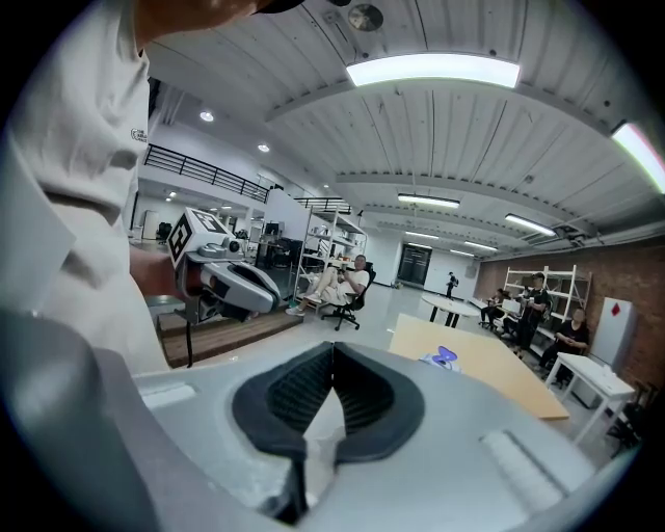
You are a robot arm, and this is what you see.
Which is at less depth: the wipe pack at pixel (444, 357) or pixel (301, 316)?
The wipe pack at pixel (444, 357)
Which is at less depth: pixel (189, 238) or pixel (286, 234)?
Pixel (189, 238)
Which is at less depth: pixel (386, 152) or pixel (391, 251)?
Pixel (386, 152)
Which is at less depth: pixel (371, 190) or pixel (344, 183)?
Pixel (344, 183)
